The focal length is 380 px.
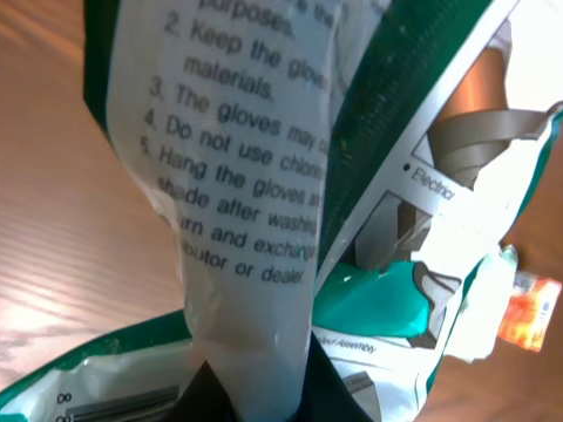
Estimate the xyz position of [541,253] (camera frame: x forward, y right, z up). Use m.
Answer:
(0.488, 0.322, -0.053)

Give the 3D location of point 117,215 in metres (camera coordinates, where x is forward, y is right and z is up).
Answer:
(0.285, -0.125, -0.003)

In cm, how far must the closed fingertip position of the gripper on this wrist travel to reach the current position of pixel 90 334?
24.4

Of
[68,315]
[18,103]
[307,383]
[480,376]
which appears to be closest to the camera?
[307,383]

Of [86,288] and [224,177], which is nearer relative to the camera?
[224,177]

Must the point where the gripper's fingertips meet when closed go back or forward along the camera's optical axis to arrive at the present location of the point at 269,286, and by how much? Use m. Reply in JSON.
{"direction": "back", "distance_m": 0.020}

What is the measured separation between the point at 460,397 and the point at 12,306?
0.470m

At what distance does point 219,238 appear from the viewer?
0.237ft

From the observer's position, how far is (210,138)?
0.067m

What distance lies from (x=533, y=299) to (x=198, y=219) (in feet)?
1.502

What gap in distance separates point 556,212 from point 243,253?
54.7 centimetres

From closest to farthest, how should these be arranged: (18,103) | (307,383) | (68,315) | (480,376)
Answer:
(307,383) → (18,103) → (68,315) → (480,376)

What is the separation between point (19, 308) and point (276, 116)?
28.5 centimetres

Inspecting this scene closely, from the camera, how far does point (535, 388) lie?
507mm

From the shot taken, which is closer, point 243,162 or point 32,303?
point 243,162

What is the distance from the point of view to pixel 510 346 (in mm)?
481

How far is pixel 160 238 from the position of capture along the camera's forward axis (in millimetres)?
299

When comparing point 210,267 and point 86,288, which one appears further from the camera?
point 86,288

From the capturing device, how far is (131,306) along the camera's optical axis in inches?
11.60

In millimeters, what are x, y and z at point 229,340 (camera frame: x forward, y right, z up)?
(76, -11, -26)

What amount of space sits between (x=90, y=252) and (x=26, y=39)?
15.6 cm

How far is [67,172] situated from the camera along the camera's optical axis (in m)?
0.268

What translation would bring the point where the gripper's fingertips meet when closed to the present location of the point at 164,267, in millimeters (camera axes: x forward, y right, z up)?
(208, -88, -12)

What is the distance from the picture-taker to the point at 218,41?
63 mm

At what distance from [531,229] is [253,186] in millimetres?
510

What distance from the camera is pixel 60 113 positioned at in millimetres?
263

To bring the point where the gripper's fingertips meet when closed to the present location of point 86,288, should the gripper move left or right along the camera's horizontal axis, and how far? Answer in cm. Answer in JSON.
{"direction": "left", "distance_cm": 14.2}
